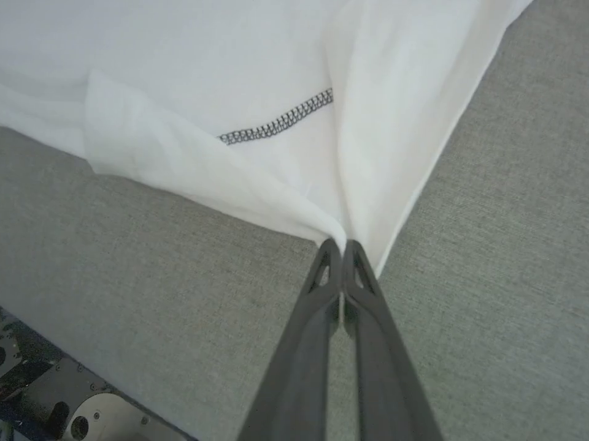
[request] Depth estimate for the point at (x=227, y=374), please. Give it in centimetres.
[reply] About 15.4 centimeters
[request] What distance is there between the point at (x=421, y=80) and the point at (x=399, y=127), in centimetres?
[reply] About 2.9 centimeters
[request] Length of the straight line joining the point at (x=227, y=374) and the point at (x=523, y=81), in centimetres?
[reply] About 21.8 centimeters
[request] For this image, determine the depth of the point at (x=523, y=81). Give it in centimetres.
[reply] About 14.6 centimeters
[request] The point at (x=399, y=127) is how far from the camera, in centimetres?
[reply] About 15.0 centimeters
